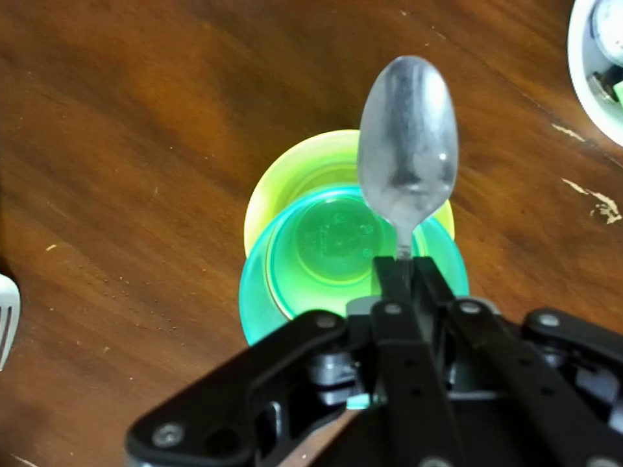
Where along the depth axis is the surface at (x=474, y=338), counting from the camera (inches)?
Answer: approximately 4.3in
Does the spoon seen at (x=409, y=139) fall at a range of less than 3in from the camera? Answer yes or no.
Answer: no
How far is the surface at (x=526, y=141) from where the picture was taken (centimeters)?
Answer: approximately 30.8cm
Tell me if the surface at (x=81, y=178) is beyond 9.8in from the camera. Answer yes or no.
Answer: yes
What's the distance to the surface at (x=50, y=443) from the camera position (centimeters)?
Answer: approximately 34.0cm
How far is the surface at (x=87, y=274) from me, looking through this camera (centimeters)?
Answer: approximately 32.3cm
